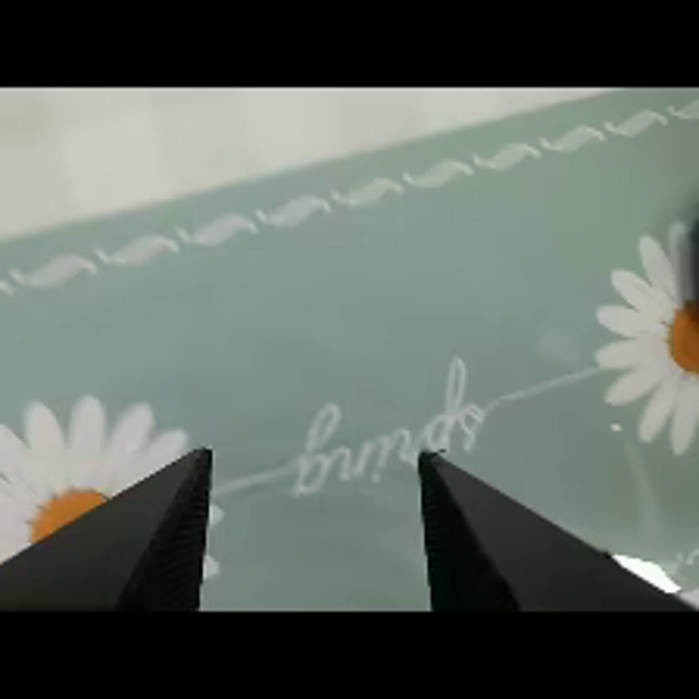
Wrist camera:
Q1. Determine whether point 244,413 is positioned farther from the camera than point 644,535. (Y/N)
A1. N.

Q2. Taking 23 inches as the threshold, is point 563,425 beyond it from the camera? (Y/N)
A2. N.

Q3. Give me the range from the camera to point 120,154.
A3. 12.5 inches.

